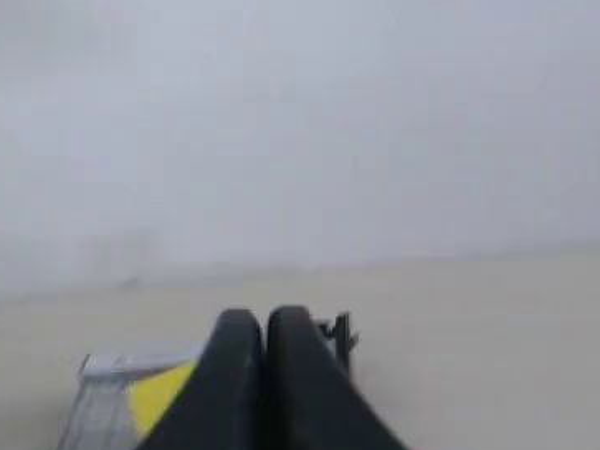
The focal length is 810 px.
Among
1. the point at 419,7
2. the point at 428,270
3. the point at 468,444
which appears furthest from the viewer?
the point at 428,270

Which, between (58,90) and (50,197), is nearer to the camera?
(58,90)

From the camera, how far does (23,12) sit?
1.918 ft

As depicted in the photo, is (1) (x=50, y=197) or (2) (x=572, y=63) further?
(1) (x=50, y=197)

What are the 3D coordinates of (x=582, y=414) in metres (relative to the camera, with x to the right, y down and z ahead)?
(0.175, 0.116, 0.530)

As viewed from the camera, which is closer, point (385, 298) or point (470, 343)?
point (470, 343)

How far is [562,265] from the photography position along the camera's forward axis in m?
0.651

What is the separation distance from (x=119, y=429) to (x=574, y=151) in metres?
0.391

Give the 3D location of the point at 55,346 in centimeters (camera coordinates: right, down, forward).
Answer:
(-19.6, 9.7, 65.8)

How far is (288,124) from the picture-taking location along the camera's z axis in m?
0.634

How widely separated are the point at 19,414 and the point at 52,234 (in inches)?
6.52

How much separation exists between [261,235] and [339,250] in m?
0.068

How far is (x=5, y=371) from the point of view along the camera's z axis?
0.641 metres

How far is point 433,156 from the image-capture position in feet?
2.121

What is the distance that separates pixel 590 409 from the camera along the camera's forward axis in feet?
1.743

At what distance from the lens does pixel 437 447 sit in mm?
524

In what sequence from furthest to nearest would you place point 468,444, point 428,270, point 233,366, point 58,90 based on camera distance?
point 428,270, point 58,90, point 468,444, point 233,366

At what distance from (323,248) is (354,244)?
27 mm

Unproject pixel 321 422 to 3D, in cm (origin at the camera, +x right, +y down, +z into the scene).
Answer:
(0.2, 2.0, 8.7)

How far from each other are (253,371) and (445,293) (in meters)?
0.559

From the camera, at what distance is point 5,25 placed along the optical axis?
0.591 metres

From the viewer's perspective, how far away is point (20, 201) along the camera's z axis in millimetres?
686

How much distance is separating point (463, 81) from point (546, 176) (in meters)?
0.109
